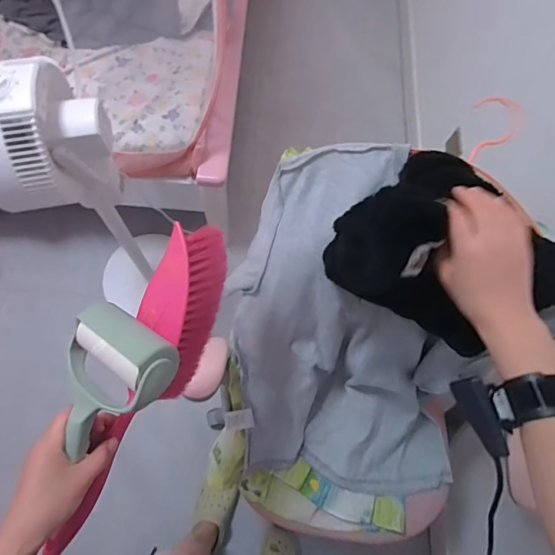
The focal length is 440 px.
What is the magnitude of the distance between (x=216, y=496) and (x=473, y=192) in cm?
108.1

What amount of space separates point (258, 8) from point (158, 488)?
1.83 meters

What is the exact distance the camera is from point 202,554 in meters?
1.11

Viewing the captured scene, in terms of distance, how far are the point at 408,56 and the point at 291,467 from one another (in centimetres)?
159.9

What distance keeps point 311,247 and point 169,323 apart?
209mm

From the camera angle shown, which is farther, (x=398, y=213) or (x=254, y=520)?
(x=254, y=520)

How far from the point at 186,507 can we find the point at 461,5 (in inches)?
70.89

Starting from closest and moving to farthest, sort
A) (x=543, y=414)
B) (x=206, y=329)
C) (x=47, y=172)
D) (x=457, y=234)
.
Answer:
1. (x=543, y=414)
2. (x=457, y=234)
3. (x=206, y=329)
4. (x=47, y=172)

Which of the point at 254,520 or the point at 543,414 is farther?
the point at 254,520

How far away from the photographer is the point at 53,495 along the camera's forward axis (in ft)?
1.31

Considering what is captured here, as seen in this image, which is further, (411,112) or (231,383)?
(411,112)

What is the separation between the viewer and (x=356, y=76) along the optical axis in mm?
1798

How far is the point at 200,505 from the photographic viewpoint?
1.23m

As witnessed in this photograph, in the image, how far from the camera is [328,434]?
815 mm

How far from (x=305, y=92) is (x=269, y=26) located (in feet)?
1.05

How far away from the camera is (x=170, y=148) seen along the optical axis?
40.06 inches

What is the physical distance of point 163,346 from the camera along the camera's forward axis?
0.41 metres

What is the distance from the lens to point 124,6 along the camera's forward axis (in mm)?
1023

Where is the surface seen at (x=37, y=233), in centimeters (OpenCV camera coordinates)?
(-83.5, -15.3, 146.7)

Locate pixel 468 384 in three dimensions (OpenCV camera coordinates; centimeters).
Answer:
(17.8, 10.0, 43.9)

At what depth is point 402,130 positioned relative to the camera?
1.65m

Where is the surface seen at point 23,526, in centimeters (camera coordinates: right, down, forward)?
(-22.2, 21.6, 38.0)

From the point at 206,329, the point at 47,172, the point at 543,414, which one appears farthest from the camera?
the point at 47,172
